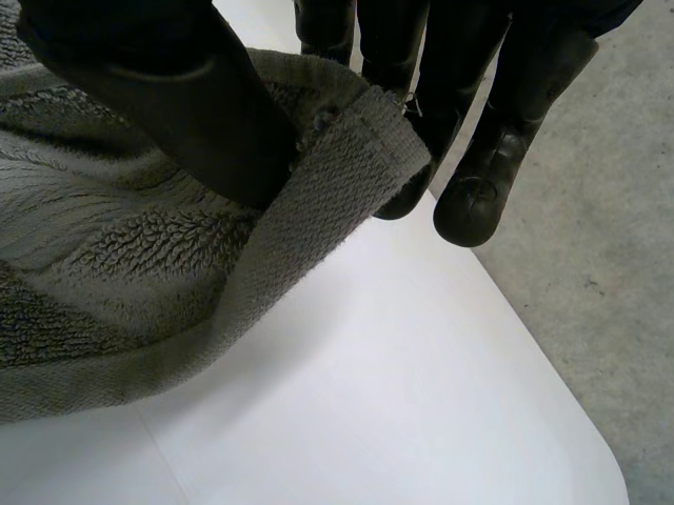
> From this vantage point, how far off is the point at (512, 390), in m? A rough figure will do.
Looks like 0.44 meters.
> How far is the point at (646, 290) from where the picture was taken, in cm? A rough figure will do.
Maybe 53 centimeters.
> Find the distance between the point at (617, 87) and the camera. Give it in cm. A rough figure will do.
Close to 50 centimeters.
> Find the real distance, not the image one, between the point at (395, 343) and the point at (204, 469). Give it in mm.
189 millimeters
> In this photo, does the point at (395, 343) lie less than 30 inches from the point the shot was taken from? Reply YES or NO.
YES.
